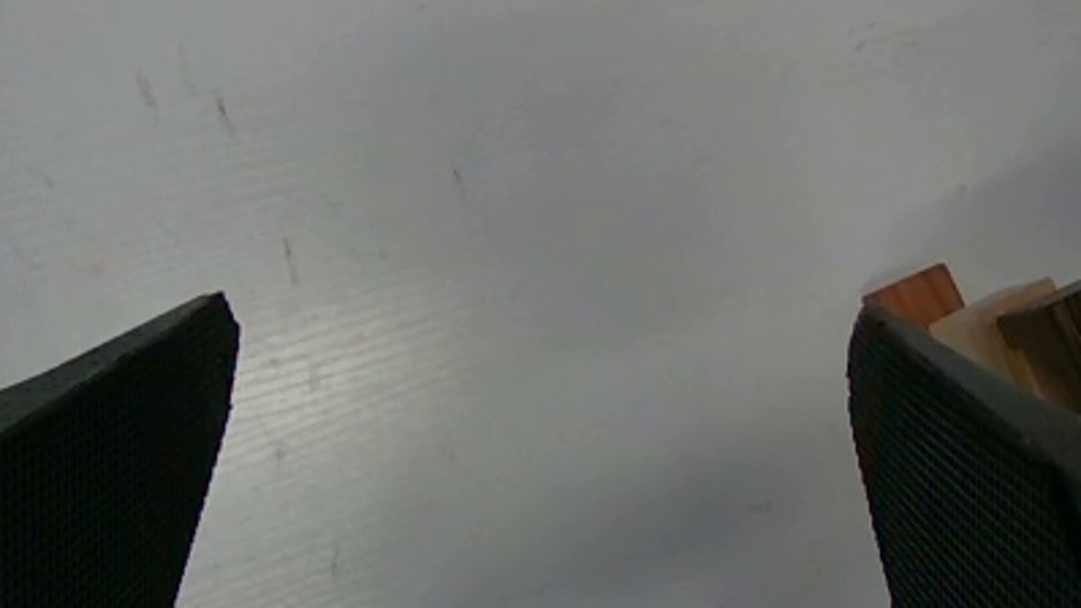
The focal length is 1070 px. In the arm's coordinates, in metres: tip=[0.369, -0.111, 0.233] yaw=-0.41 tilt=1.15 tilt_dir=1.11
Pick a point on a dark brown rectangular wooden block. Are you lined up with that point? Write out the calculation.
Dark brown rectangular wooden block: at (1079, 335)
Spot straight below the gripper: (497, 415)
Gap right in the picture ≈ 0.145 m
Gap up in the picture ≈ 0.015 m
Picture right, in the arm's axes = (cos(yaw), sin(yaw)) = (cos(-0.41), sin(-0.41)) = (0.917, -0.399)
Picture up, in the arm's axes = (-sin(yaw), cos(yaw)) = (0.399, 0.917)
Move = gap right × picture right + gap up × picture up = 0.145 × (0.917, -0.399) + 0.015 × (0.399, 0.917) = (0.139, -0.044) m
Goal = tip + move = (0.369, -0.111) + (0.139, -0.044) = (0.508, -0.155) m
Distance to move = √(0.139² + (-0.044)²) = 0.146 m
Lined up (within 0.02 m)? 0.146 ≥ 0.02, so no
